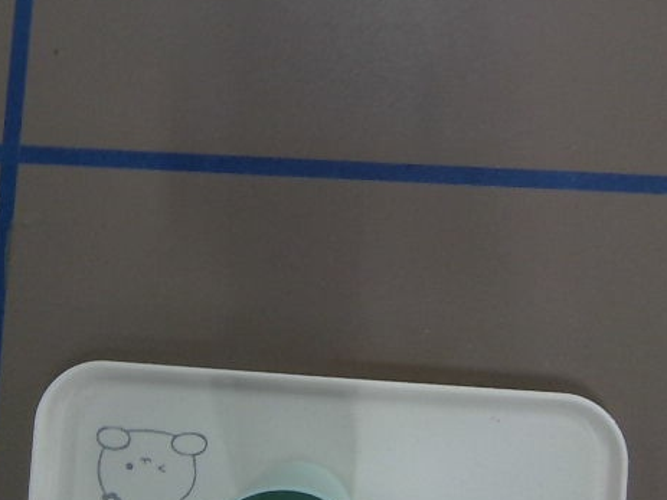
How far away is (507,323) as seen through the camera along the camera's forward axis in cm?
35.6

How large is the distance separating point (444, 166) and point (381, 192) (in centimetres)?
3.7

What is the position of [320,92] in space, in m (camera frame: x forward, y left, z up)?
(0.366, 0.007, 0.086)

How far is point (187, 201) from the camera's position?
0.36 meters

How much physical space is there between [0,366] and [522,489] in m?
0.29

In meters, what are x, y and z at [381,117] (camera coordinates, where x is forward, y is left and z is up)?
(0.364, -0.026, 0.072)

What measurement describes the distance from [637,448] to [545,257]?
0.11 m

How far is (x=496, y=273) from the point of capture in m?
0.36

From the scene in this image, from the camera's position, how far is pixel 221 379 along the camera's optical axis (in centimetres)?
35.5

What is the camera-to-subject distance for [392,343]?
0.36m

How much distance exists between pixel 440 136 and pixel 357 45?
0.220 feet

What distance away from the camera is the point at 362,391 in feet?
1.16

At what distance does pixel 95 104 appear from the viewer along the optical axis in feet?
1.21

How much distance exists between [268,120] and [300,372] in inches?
5.46

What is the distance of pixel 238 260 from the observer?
362 mm

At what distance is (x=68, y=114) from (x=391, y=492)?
0.887 ft

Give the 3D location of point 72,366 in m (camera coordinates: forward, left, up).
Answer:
(0.360, 0.142, -0.064)

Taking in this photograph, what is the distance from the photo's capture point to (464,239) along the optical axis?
35.9cm
